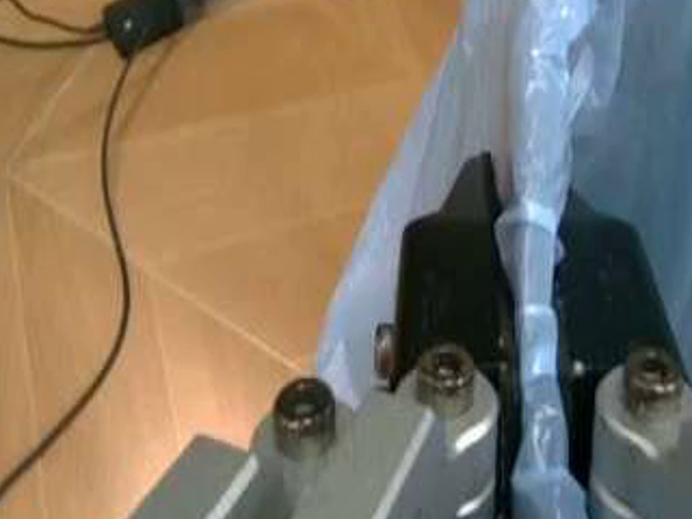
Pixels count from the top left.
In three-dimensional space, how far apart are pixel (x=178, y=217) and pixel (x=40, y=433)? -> about 23.6 cm
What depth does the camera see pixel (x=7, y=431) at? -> about 80.0 cm
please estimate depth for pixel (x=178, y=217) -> about 91.0 cm
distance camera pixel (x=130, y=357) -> about 84.5 cm
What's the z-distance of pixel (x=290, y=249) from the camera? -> about 91.7 cm
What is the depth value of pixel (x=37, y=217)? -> about 88.2 cm
